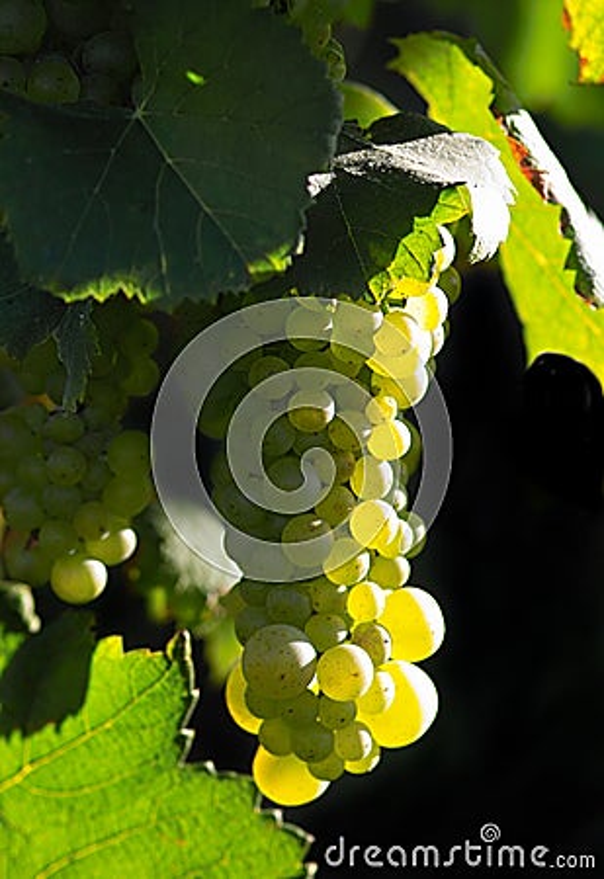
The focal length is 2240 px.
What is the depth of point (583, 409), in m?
0.728
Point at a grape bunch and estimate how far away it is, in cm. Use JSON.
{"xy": [337, 544], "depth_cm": 61.4}
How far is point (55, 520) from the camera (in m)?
0.680
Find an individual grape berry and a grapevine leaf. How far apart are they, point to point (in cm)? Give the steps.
Individual grape berry: pixel (286, 778), depth ≈ 62.6 cm
Grapevine leaf: pixel (397, 204), depth ≈ 59.9 cm
Offset across the image ≈ 16.1 cm
Depth offset = 62.6 - 59.9 = 2.7 cm
Distance = √(offset across the image² + depth offset²) = √(16.1² + 2.7²) = 16.3 cm
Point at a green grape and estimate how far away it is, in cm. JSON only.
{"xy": [405, 708], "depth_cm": 62.0}
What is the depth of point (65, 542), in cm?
68.0
